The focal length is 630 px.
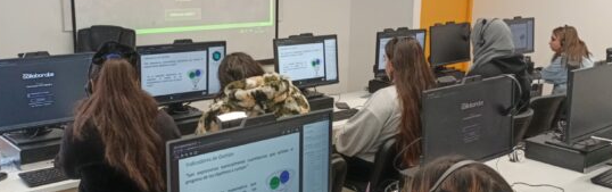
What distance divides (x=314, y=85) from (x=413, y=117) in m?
1.53

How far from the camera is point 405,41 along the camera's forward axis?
9.66 feet

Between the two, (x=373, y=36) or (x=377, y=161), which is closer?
(x=377, y=161)

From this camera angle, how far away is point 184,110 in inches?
142

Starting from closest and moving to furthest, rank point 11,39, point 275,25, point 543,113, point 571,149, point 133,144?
point 133,144 → point 571,149 → point 543,113 → point 11,39 → point 275,25

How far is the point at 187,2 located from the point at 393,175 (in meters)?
3.21

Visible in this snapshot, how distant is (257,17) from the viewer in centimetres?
624

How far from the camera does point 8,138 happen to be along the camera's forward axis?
2809mm

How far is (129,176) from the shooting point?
2.12 metres

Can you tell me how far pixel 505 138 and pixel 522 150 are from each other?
1.79 ft

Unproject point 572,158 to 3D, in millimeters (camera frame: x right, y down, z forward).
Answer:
(1133, 266, 2719)

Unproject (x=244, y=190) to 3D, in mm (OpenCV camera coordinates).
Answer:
(-162, 247, 1651)

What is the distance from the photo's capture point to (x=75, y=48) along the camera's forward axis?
501cm

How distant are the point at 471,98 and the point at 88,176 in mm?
1403

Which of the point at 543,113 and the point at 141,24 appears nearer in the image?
the point at 543,113

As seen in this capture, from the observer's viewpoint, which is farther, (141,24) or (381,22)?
(381,22)

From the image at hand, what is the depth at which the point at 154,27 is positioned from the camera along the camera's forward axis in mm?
5465

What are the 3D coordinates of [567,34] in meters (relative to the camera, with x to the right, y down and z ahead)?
(2.12, -0.50, 5.20)

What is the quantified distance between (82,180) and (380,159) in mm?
1352

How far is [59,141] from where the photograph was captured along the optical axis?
282cm

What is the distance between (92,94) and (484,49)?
3436mm

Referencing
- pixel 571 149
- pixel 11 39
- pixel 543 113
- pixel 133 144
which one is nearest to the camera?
pixel 133 144

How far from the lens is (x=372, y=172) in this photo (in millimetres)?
3103
